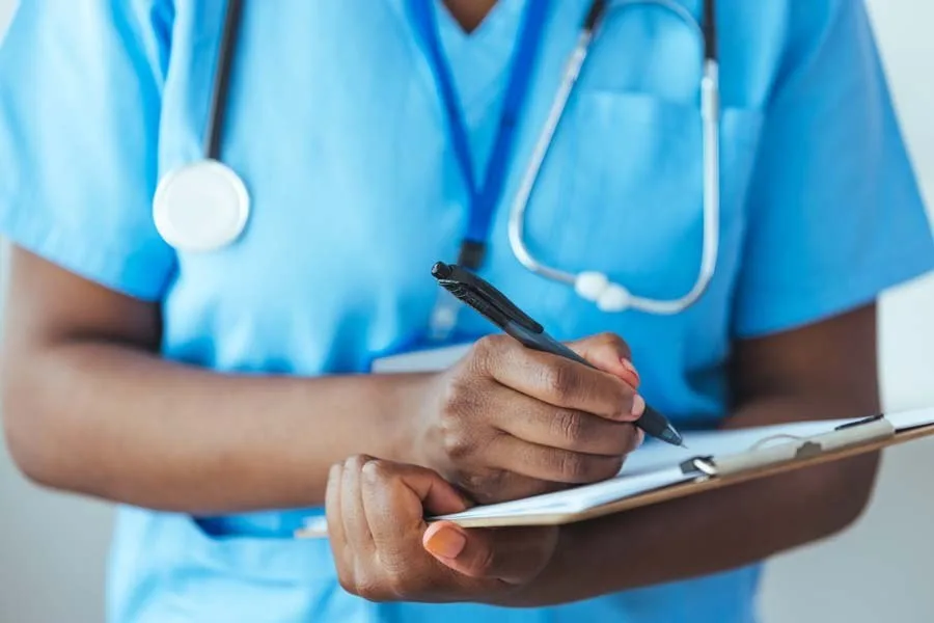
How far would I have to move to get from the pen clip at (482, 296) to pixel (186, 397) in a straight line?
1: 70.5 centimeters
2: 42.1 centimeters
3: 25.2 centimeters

3: 25.2 centimeters

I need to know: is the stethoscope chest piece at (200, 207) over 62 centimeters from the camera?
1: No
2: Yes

2: Yes

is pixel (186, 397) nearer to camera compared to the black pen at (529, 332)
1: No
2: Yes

1: No

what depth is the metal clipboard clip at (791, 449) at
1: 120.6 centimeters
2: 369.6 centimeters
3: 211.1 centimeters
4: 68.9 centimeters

4: 68.9 centimeters

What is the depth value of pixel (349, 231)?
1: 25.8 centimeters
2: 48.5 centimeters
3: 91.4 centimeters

3: 91.4 centimeters

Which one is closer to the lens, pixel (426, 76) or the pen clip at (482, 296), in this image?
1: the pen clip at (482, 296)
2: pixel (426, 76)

1: the pen clip at (482, 296)

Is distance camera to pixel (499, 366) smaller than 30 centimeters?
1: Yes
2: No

2: No

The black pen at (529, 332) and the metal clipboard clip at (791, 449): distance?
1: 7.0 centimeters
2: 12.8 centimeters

2: 12.8 centimeters

